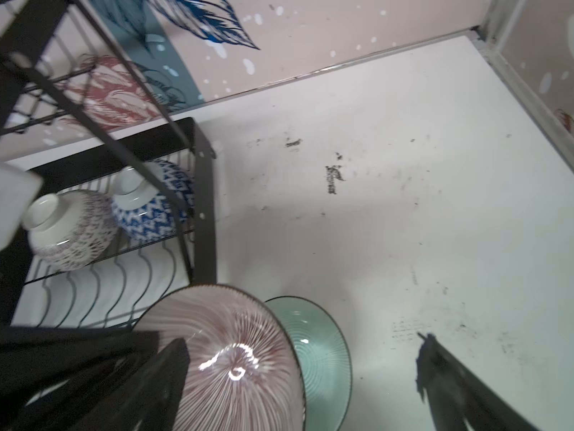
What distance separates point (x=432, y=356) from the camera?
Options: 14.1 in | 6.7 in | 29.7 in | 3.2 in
3.2 in
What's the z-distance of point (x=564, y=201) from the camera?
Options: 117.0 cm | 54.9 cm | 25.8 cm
25.8 cm
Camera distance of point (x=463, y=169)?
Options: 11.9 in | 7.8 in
11.9 in
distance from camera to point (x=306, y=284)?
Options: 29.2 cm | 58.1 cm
29.2 cm
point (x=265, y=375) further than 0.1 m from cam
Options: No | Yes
Yes
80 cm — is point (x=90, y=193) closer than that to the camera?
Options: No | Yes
Yes
